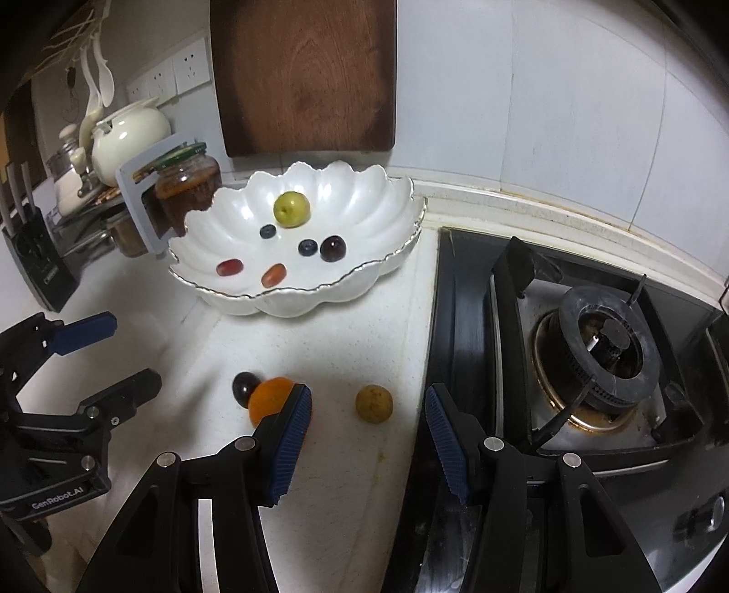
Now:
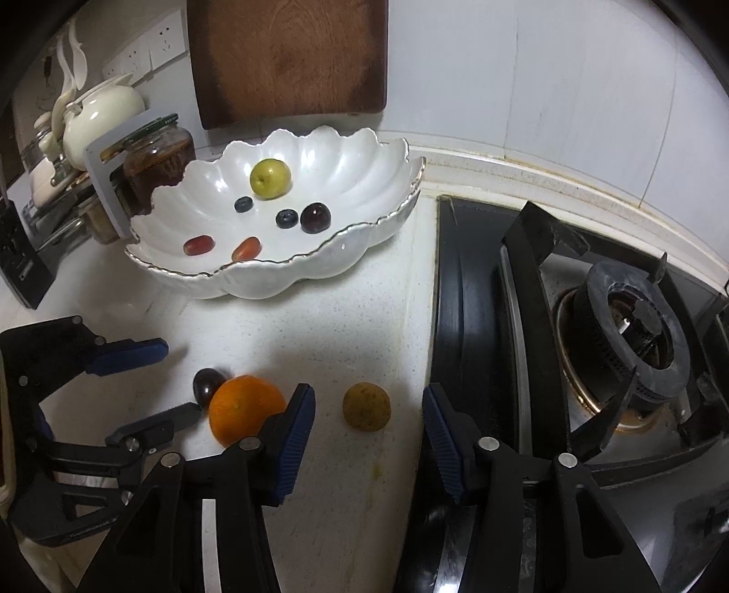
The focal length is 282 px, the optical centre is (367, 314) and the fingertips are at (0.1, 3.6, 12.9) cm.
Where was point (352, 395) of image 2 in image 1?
[363, 394]
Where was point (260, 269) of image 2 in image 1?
[295, 295]
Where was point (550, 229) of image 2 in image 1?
[531, 260]
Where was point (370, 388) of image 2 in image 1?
[377, 389]
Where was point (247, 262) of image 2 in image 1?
[284, 289]
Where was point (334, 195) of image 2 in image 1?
[348, 226]
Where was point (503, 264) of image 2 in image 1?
[491, 290]
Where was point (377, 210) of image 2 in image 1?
[385, 242]
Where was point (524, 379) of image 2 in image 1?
[500, 387]
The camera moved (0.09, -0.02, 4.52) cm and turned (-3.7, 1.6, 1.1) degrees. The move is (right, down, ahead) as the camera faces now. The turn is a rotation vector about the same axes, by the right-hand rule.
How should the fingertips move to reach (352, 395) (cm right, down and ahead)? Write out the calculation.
Match in image 1: (363, 394)
Lens distortion: small
Without the rotation = (363, 394) rotated by (3.7, -1.6, -1.1) degrees = (357, 375)
Shift in y = 375 − 395 = -20 px
Pixels from centre = 375 − 314 = 61 px
Depth = (focal length × move down − pixels from centre × move ahead) ÷ shift = (282 × (-0.02) − 61 × 4.52) ÷ (-20) = (-5.64 − 275.72) ÷ (-20) = -281.36 ÷ (-20) = 14.1 cm
Right of the camera ≈ -0.8 cm
Down from the camera ≈ 4.2 cm
From the fingertips = (right, down, depth) − fingertips = (-0.8, 4.2, 14.1) − (0.1, 3.6, 12.9) = (-0.9, 0.6, 1.2) cm
Between the fingers? maybe
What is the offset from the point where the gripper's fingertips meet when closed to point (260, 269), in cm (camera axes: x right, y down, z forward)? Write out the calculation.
Match in image 1: (295, 295)
Lens distortion: too large to triangulate
Estimated depth ≈ 13.9 cm
Right of the camera ≈ -5.6 cm
Down from the camera ≈ -2.3 cm
From the fingertips = (right, down, depth) − fingertips = (-5.6, -2.3, 13.9) − (0.1, 3.6, 12.9) = (-5.7, -5.9, 1.0) cm
Between the fingers? no
